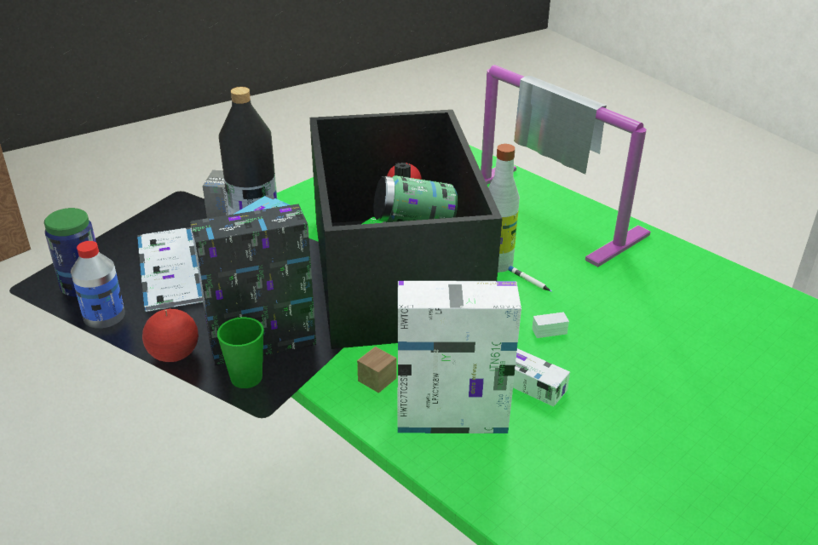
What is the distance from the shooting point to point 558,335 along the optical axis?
1.394 meters

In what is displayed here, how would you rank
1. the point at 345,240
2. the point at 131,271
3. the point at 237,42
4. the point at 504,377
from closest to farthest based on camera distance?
the point at 504,377 < the point at 345,240 < the point at 131,271 < the point at 237,42

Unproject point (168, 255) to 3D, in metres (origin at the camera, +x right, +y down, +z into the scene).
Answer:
(-0.432, -0.030, 1.550)

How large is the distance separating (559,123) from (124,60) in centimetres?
288.8

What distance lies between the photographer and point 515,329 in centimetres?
110.6

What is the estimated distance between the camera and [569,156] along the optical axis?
157.8 centimetres

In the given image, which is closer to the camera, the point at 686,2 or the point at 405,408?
the point at 405,408

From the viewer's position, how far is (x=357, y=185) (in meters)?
1.620

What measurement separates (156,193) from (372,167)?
7.109ft

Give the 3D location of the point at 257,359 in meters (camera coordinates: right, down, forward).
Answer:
(-0.221, 0.127, 1.262)

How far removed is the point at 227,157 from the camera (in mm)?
1438

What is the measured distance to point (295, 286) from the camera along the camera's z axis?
4.237ft

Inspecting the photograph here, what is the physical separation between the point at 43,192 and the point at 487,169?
2.419 metres

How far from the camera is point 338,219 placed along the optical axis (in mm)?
1656

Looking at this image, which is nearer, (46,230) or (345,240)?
(345,240)

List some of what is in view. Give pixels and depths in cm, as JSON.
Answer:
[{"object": "gear", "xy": [402, 169], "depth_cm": 149.2}]

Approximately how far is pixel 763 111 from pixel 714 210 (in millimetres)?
887

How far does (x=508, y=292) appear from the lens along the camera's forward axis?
1.114 m
